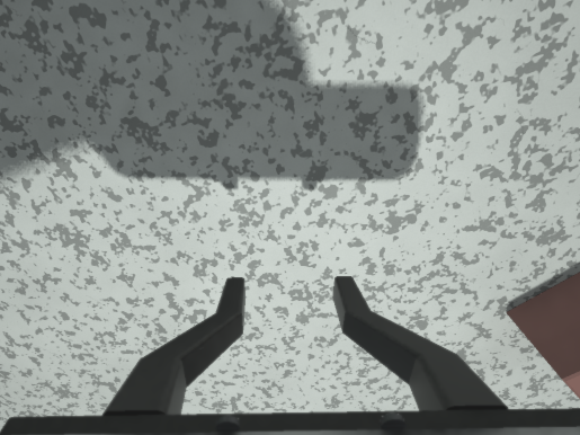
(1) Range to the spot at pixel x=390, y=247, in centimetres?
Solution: 20.1 centimetres.
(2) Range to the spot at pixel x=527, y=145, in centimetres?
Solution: 17.5 centimetres.
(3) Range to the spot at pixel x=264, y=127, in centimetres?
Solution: 16.5 centimetres.
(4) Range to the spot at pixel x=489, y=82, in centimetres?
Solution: 16.0 centimetres.
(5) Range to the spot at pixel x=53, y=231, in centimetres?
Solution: 18.7 centimetres.
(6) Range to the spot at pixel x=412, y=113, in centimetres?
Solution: 16.5 centimetres.
